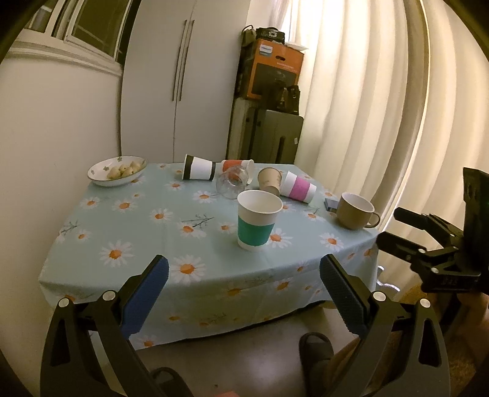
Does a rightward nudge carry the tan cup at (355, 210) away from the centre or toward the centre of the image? away from the centre
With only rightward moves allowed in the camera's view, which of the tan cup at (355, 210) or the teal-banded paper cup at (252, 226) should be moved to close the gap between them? the teal-banded paper cup
